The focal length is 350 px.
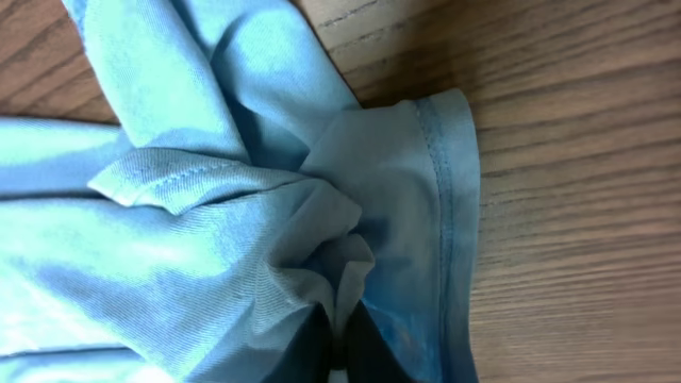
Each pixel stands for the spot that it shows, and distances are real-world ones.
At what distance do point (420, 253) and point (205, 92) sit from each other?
0.314 feet

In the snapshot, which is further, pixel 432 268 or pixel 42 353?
pixel 42 353

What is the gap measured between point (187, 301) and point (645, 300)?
203 millimetres

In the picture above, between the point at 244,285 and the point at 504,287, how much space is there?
117 mm

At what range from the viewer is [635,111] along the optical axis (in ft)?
0.354

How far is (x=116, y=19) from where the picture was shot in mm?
111

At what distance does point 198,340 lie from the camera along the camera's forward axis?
6.42 inches

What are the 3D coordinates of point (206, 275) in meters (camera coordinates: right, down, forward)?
(-0.058, 0.038, 0.154)

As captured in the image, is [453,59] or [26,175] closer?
[453,59]

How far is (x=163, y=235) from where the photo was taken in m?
0.149

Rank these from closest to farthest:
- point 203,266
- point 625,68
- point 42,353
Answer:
point 625,68 → point 203,266 → point 42,353

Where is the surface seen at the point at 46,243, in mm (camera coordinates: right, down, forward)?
(-152, 28, 179)

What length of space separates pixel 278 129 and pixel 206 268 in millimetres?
72

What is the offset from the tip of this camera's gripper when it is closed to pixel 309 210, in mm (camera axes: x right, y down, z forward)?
(-9, -28, 19)

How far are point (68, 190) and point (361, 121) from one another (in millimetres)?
145

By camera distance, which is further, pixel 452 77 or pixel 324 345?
pixel 452 77

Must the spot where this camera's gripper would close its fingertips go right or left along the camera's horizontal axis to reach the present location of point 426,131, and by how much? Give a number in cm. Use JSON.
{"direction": "right", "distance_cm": 2.9}

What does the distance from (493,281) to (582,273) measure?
0.036 meters

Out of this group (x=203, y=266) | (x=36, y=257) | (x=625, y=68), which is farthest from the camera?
(x=36, y=257)

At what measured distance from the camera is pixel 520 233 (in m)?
0.140

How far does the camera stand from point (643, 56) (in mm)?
100

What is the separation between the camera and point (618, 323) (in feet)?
0.516

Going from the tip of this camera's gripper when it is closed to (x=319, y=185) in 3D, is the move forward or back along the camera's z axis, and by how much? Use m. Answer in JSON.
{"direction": "forward", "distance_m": 0.024}

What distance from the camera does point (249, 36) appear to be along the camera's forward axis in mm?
111

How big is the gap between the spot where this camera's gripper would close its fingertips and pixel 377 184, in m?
0.046

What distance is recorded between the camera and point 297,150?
12.8 cm

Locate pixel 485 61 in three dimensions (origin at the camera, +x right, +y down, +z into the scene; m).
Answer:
(0.046, -0.040, 0.107)
